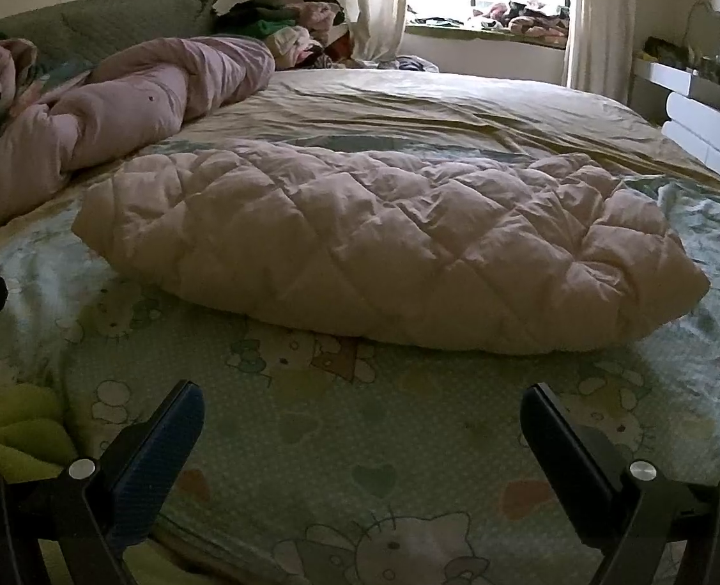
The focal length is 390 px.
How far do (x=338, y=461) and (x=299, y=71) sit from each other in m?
1.976

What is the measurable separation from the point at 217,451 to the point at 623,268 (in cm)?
31.8

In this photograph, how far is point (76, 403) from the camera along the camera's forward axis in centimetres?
25.8

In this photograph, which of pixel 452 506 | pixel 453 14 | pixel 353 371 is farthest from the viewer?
pixel 453 14

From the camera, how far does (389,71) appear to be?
165.3 centimetres

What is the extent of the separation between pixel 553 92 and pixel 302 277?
4.998 ft

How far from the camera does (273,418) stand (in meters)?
0.260

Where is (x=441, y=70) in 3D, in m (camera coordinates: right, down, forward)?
(0.606, -1.635, 2.527)

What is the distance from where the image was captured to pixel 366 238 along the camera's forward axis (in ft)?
0.922

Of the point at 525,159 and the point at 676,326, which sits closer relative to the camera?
the point at 676,326

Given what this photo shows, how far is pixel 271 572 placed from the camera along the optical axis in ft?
0.578

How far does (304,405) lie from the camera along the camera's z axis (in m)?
0.268

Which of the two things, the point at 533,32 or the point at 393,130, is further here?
the point at 533,32

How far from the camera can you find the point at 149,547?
18.0 centimetres

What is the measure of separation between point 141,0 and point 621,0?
3018 millimetres

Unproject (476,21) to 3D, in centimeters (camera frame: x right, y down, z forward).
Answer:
(88.9, -205.5, 237.3)

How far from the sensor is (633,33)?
5.957ft

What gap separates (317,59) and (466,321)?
217.2 cm

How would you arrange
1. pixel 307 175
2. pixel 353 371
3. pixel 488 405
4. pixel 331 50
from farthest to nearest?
pixel 331 50 → pixel 307 175 → pixel 353 371 → pixel 488 405

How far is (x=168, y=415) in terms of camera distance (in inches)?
3.50

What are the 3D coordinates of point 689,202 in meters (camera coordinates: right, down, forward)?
(0.587, -0.152, 0.502)

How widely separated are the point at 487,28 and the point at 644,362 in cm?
293.8

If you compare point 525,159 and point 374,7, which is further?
point 374,7
